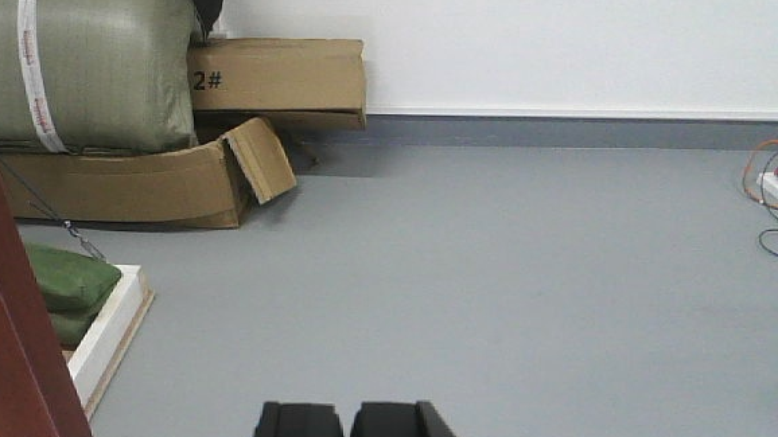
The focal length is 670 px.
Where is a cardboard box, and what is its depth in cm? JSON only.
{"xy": [303, 84], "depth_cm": 191.1}
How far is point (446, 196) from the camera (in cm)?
201.3
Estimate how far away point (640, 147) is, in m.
2.238
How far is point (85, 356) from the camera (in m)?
1.340
